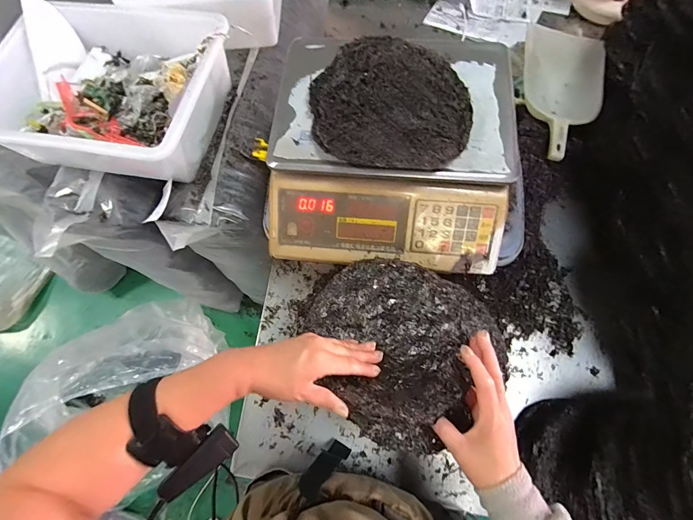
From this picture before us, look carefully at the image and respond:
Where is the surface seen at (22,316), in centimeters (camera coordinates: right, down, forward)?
(-126.4, 22.1, 127.9)

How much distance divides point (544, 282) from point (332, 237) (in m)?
0.441

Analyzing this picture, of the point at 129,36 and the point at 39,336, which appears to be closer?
the point at 129,36

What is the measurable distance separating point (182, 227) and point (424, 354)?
1.344 feet

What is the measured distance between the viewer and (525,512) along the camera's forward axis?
0.912 ft

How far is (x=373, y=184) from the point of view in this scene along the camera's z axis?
17.26 inches

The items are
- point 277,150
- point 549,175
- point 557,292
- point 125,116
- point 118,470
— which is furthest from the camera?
point 549,175

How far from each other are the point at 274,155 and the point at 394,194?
166mm

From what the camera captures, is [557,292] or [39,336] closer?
[557,292]

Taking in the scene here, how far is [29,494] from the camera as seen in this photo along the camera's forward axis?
0.771ft

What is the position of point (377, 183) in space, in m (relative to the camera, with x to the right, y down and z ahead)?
(0.041, -0.102, 0.438)

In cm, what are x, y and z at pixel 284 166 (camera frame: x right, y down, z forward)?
(-8.2, -12.4, 43.6)

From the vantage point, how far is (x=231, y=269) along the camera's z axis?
2.894 ft

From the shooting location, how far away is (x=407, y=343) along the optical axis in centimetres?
37.3

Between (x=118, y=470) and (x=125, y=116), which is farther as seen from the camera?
(x=125, y=116)

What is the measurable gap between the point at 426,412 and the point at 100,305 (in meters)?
1.452

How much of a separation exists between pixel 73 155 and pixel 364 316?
1.862 ft

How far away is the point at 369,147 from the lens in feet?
1.280

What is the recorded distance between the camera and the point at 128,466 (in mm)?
270

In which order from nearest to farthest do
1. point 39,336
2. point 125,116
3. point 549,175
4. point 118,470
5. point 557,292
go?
point 118,470 → point 125,116 → point 557,292 → point 549,175 → point 39,336

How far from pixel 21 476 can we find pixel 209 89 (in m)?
0.500

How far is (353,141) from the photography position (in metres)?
0.399

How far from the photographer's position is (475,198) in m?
0.433
